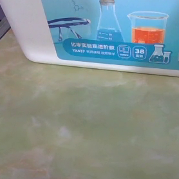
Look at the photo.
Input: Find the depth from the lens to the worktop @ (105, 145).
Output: Roughly 7.6in
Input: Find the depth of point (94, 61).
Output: Roughly 9.6in
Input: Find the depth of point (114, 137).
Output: Roughly 7.8in
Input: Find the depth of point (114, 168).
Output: Roughly 7.0in
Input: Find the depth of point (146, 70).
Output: Roughly 9.3in
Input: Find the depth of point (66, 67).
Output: Roughly 10.5in
